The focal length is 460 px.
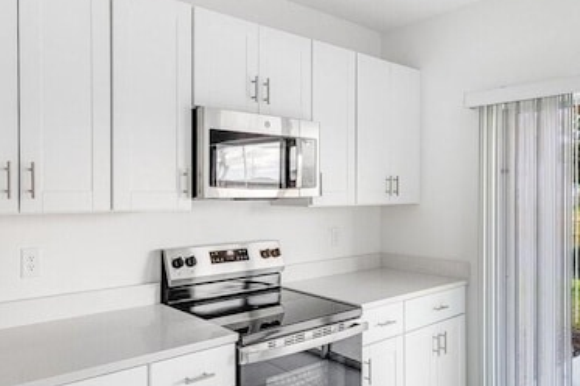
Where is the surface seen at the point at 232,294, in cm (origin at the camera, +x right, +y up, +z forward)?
(-32, -55, 247)

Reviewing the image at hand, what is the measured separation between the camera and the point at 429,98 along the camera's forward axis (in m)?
3.34

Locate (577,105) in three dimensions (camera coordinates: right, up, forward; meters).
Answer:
(1.53, 0.47, 2.81)

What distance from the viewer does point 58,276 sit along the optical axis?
1.91 meters

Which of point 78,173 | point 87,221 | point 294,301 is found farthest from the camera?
point 294,301

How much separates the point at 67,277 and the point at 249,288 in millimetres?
996

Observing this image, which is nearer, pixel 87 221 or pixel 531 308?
pixel 87 221

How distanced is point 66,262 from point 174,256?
1.74ft

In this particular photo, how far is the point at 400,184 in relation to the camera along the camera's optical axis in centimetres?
320

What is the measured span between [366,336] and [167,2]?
1.87m

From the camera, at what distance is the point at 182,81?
2040 mm

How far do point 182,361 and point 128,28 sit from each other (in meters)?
1.34

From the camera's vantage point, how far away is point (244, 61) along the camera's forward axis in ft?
7.51

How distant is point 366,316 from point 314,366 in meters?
0.42

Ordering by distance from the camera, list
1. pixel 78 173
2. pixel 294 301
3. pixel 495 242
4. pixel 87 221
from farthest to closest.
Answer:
pixel 495 242 → pixel 294 301 → pixel 87 221 → pixel 78 173

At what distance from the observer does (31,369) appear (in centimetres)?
135

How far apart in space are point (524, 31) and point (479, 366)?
2.02 meters

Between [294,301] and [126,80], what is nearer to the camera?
[126,80]

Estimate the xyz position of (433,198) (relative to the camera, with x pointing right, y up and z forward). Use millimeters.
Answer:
(938, -42, 3309)

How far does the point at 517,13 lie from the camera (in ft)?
9.71

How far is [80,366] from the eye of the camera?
1.40 m

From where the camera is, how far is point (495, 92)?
9.71ft

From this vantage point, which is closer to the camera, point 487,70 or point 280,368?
point 280,368
